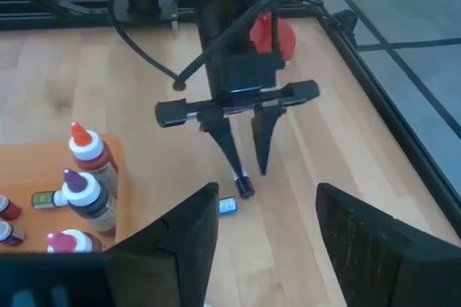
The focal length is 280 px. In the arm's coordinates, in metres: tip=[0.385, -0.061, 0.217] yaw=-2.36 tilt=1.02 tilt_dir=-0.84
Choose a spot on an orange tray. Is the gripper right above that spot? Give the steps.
Orange tray: pixel (15, 170)
Going straight down, the gripper lands at: (237, 302)
Gap right in the picture ≈ -0.259 m
Gap up in the picture ≈ 0.123 m
Picture right, in the arm's axes = (cos(yaw), sin(yaw)) = (cos(-2.36), sin(-2.36)) = (-0.710, -0.704)
Picture up, in the arm's axes = (-sin(yaw), cos(yaw)) = (0.704, -0.710)
Move = gap right × picture right + gap up × picture up = -0.259 × (-0.710, -0.704) + 0.123 × (0.704, -0.710) = (0.270, 0.095) m
New position = tip + move = (0.385, -0.061) + (0.270, 0.095) = (0.655, 0.034) m
Distance to move = √(0.270² + 0.095²) = 0.286 m
Lined up (within 0.02 m)? 0.286 ≥ 0.02, so no
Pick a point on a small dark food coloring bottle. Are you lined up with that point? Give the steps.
Small dark food coloring bottle: pixel (0, 231)
Going straight down, the gripper lands at: (237, 302)
Gap right in the picture ≈ -0.238 m
Gap up in the picture ≈ 0.051 m
Picture right, in the arm's axes = (cos(yaw), sin(yaw)) = (cos(-2.36), sin(-2.36)) = (-0.710, -0.704)
Picture up, in the arm's axes = (-sin(yaw), cos(yaw)) = (0.704, -0.710)
Move = gap right × picture right + gap up × picture up = -0.238 × (-0.710, -0.704) + 0.051 × (0.704, -0.710) = (0.205, 0.131) m
New position = tip + move = (0.385, -0.061) + (0.205, 0.131) = (0.590, 0.070) m
Distance to move = √(0.205² + 0.131²) = 0.243 m
Lined up (within 0.02 m)? 0.243 ≥ 0.02, so no
